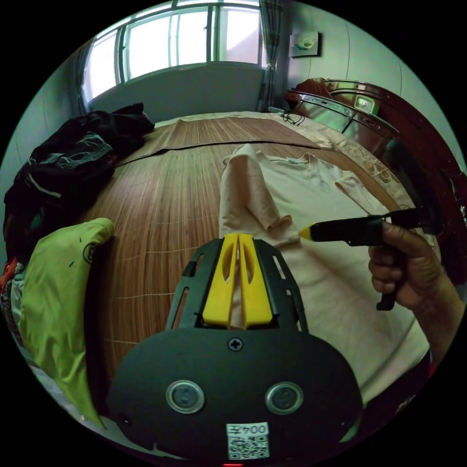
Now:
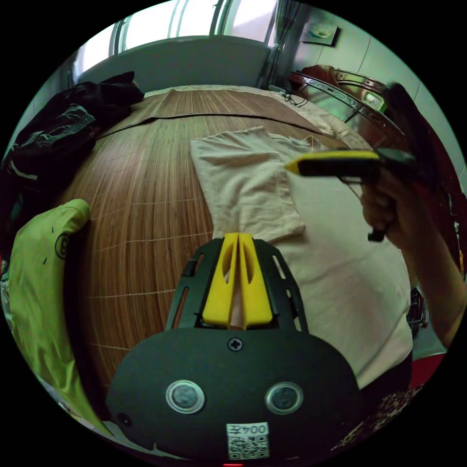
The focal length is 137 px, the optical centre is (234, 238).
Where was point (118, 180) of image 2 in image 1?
[138, 203]
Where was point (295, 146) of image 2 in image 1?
[292, 165]
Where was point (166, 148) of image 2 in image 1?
[178, 176]
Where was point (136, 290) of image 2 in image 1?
[151, 291]
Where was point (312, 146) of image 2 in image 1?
[309, 163]
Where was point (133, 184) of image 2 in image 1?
[151, 207]
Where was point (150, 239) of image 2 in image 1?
[165, 250]
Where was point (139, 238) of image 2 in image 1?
[157, 250]
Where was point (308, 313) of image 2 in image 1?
[308, 313]
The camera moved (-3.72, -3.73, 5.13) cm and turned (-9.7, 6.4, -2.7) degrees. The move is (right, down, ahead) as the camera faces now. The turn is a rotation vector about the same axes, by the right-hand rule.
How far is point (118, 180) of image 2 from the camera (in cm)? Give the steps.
In image 1: (138, 203)
Lens distortion: too large to triangulate
Estimated depth ≈ 36.1 cm
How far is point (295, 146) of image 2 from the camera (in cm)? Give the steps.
In image 1: (292, 165)
Lens distortion: too large to triangulate
Estimated depth ≈ 57.8 cm
